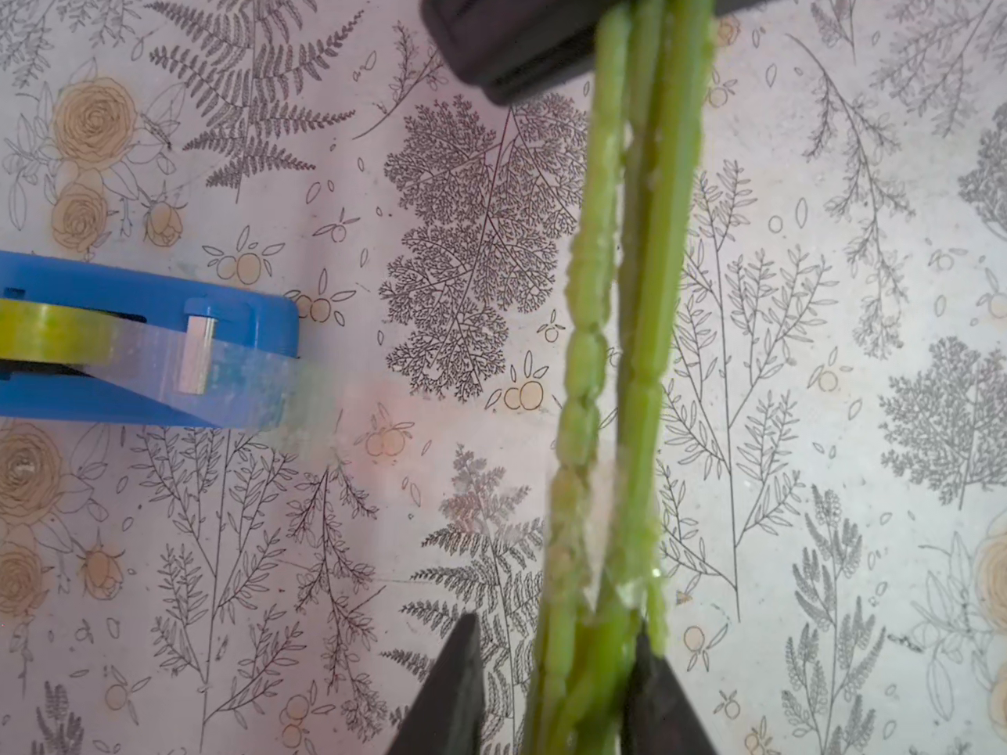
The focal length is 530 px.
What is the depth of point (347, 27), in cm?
22.5
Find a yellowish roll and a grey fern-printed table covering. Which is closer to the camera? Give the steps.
Yellowish roll: at (8, 329), depth ~ 16.6 cm
Grey fern-printed table covering: at (994, 469), depth ~ 19.6 cm
Comparison: 16.6 < 19.6
Answer: yellowish roll
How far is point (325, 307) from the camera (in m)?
0.22
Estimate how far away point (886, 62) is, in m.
0.21
